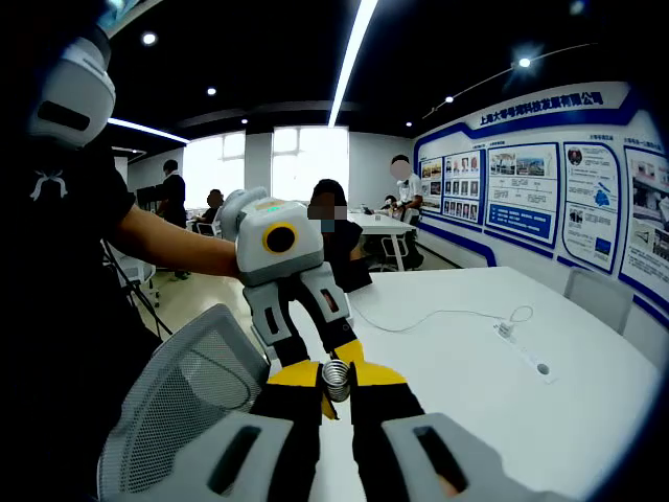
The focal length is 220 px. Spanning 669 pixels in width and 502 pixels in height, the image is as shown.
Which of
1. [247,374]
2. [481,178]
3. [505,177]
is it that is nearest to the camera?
[247,374]

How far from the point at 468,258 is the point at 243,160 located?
488.2cm

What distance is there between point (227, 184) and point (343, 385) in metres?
5.285

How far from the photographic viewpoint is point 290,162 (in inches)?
173.52

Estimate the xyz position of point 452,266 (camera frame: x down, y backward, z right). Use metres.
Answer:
(0.115, -3.330, 1.893)

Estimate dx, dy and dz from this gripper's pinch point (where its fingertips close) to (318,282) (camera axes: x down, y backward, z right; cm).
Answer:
(-4.1, -6.9, -2.2)

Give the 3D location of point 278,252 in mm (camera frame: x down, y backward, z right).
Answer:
(-5, -174, -48)

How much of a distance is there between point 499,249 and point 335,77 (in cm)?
348.6

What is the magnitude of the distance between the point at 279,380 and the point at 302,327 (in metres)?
0.479

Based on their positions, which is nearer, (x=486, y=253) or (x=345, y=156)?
(x=486, y=253)

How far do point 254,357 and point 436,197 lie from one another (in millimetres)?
4168

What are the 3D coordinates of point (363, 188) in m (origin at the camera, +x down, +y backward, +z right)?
(-1.553, -4.669, 0.547)

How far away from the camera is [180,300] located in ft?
6.783

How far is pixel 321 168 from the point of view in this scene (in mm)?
4495

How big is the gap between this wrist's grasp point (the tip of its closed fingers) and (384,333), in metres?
0.426

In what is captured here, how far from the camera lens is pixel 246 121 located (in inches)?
135.28

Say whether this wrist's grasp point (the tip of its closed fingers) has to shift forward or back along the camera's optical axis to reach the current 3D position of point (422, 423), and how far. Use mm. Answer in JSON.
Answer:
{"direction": "back", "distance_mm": 76}

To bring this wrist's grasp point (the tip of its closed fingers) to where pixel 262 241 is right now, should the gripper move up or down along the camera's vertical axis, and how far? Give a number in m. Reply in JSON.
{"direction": "up", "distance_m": 0.076}

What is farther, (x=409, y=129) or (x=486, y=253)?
(x=409, y=129)

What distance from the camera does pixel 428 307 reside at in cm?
63.1

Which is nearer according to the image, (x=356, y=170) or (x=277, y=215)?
(x=277, y=215)

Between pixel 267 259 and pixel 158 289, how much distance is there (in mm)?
3228

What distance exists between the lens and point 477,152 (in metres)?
2.419

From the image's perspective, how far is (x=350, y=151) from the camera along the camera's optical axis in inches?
174.89

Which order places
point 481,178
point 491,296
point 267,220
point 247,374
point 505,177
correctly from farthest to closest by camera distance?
point 481,178, point 505,177, point 491,296, point 247,374, point 267,220

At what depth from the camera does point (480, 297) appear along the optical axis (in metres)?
0.678

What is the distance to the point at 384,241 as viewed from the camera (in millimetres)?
2499
